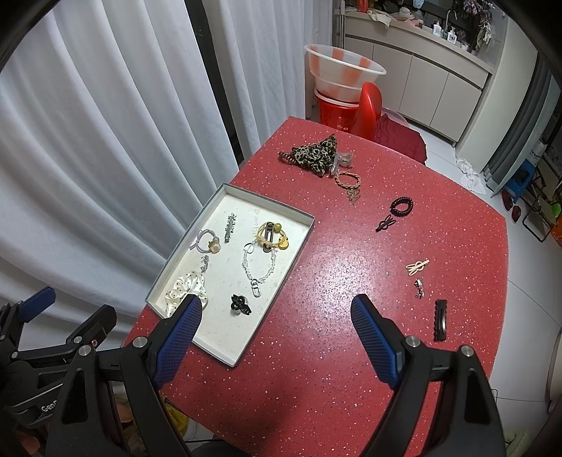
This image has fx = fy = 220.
The estimated depth of the spot at pixel (384,171) from the camera is 461 mm.
Looking through the camera, the red table at (334,387) is about 283 mm away.
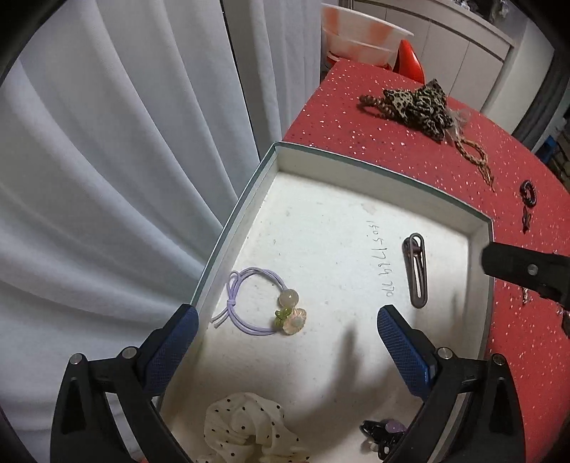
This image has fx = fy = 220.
The estimated depth of the cream polka-dot scrunchie at (246,427) from the camera is 105 mm.
Looking through the camera, the brown hair clip at (416,270) is about 153 mm away.
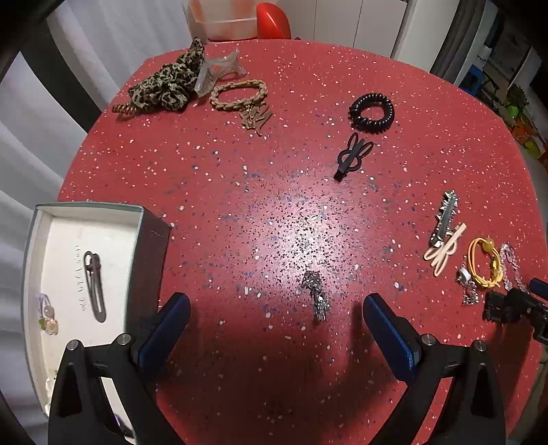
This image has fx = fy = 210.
The estimated depth of the leopard scrunchie at (164,86) from the camera is 160 mm.
Looking through the camera, the red speckled table at (274,212) is about 143 mm away.
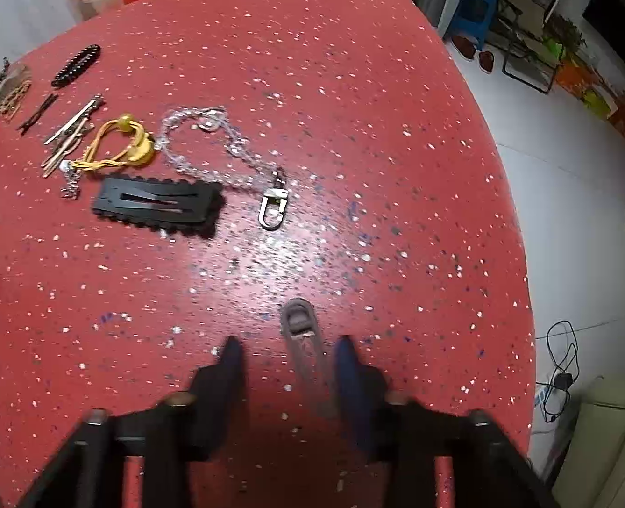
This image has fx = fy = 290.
The estimated depth of the black snap clip at (157,206) from the camera is 134 mm.
Looking through the camera, the grey hair clip at (302,326) is about 128 mm away.
